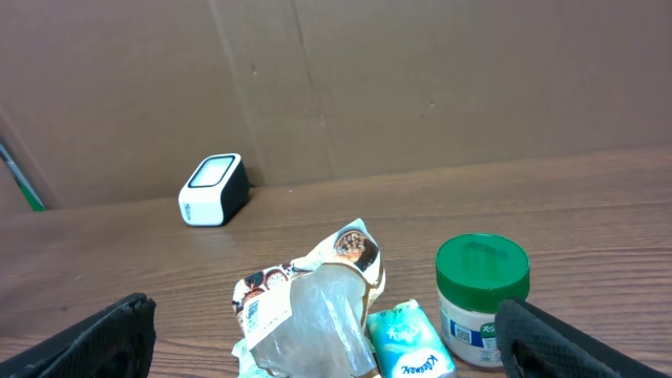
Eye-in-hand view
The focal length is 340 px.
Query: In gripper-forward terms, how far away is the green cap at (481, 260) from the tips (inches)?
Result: Looks like 5.3 in.
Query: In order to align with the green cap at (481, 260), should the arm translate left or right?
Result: Looks like right.
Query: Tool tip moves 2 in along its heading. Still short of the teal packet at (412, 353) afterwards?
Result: yes
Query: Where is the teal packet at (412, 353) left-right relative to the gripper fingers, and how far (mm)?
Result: Roughly 59 mm right.
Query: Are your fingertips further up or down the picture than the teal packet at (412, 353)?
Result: The fingertips are further up in the picture.
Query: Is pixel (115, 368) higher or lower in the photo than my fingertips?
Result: In the photo, pixel (115, 368) appears lower than the fingertips.
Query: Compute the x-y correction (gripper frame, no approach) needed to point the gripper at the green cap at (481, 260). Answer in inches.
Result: The gripper should go 4.3 in right and 3.3 in down.
